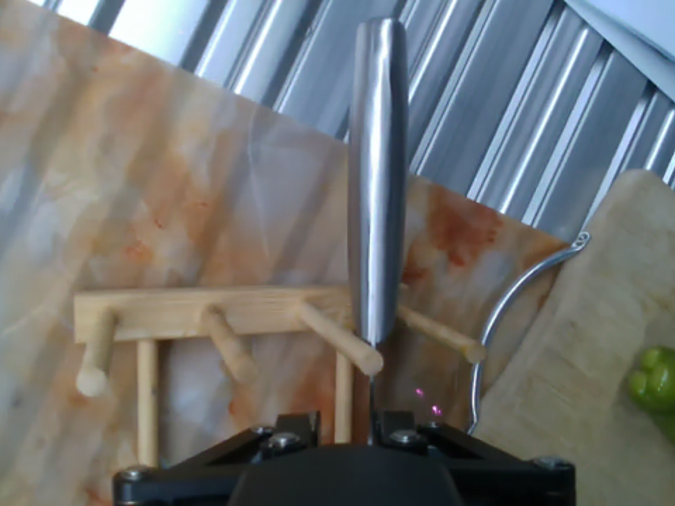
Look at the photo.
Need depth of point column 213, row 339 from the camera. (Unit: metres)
0.286 metres
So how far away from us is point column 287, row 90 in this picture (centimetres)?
30.8 centimetres
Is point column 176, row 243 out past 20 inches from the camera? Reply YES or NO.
NO
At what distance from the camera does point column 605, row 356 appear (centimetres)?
36.3 centimetres
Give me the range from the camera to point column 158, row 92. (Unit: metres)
0.288 metres
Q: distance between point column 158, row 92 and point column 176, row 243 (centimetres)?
6.9 centimetres
